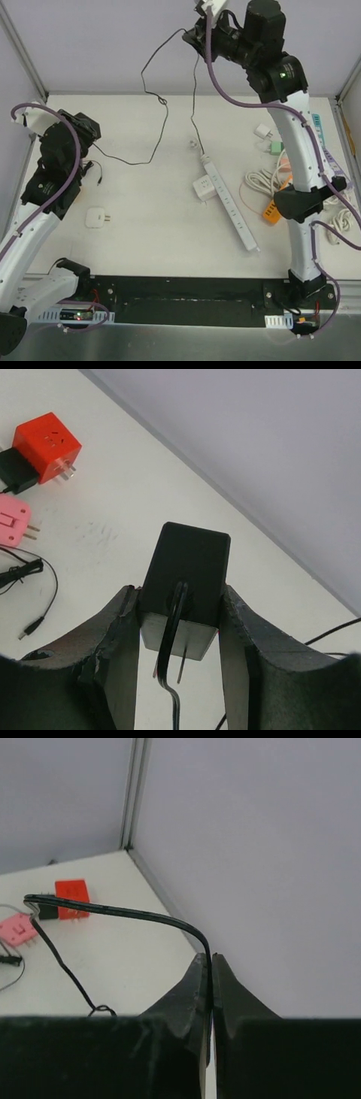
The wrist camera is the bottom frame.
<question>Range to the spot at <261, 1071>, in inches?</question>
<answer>1.2 inches.</answer>
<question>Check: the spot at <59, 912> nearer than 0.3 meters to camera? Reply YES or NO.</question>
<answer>NO.</answer>
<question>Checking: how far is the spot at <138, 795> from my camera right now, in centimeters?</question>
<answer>78.2 centimeters.</answer>
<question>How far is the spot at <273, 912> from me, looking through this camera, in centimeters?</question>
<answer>52.7 centimeters.</answer>
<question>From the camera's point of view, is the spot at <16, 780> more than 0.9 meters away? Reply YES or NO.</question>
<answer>NO.</answer>
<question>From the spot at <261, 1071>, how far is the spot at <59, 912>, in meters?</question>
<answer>0.697 meters.</answer>
